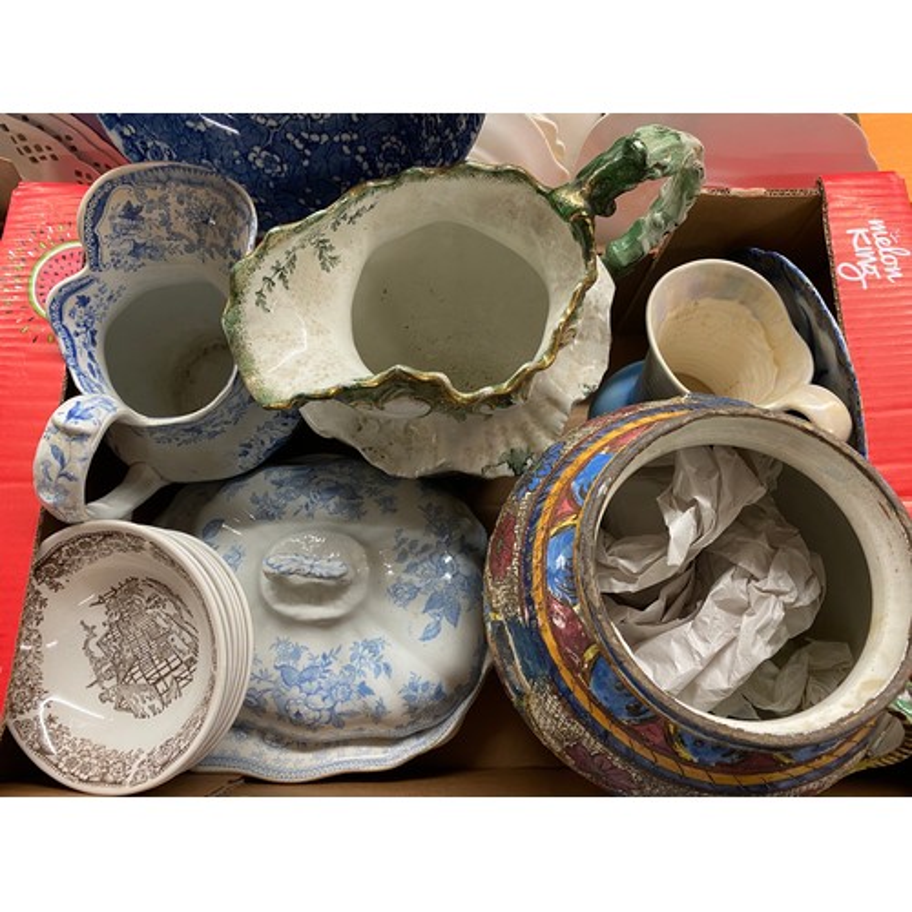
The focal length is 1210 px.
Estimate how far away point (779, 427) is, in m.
0.682
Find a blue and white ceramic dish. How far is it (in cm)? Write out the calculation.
Location: (296, 150)
Endpoints: (114, 143), (467, 150)
Size in pixels = √((467 - 114)² + (150 - 143)²) = 353 px
True size ≈ 23.4 cm
Distance = focal length × true size / size in pixels = 1210 × 23.4 / 353 = 80.2 cm
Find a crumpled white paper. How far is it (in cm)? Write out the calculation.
Location: (710, 575)
Endpoints: (688, 704), (732, 447)
Size in pixels = √((732 - 688)² + (704 - 447)²) = 261 px
True size ≈ 16.6 cm
Distance = focal length × true size / size in pixels = 1210 × 16.6 / 261 = 77.0 cm
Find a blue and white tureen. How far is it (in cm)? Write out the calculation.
Location: (345, 613)
Endpoints: (320, 456), (371, 766)
Size in pixels = √((371 - 320)² + (766 - 456)²) = 314 px
True size ≈ 21.5 cm
Distance = focal length × true size / size in pixels = 1210 × 21.5 / 314 = 82.9 cm
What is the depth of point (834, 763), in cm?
67.7
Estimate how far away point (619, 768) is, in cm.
67.8
